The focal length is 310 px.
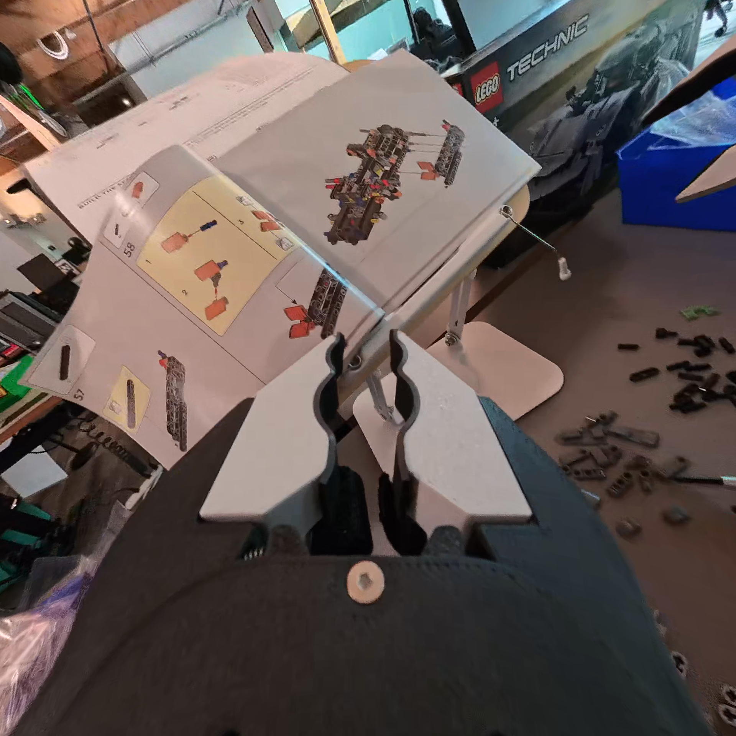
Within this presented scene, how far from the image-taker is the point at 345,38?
15.432 feet

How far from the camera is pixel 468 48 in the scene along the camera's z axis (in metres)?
0.527

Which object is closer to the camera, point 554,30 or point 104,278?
point 104,278

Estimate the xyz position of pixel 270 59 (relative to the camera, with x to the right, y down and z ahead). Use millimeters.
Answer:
(-104, -328, 328)

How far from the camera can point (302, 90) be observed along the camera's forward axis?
28.9 centimetres

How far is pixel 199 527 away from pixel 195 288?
0.630 ft

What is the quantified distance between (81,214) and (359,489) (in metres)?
0.349

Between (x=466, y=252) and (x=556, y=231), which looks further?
(x=556, y=231)

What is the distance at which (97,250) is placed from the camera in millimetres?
222

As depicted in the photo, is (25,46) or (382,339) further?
(25,46)

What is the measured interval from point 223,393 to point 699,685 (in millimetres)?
334

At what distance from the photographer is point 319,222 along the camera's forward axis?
24.9cm

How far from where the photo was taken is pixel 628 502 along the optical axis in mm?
241

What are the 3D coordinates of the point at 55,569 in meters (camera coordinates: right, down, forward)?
(-0.304, 0.196, 0.300)

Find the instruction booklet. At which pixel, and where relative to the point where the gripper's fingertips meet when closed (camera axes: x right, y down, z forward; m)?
[247, 223], offset (-0.082, -0.083, 0.059)

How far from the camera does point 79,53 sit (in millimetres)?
4255

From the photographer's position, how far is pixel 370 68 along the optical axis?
301 mm

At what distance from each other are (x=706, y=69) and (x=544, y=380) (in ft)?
0.803
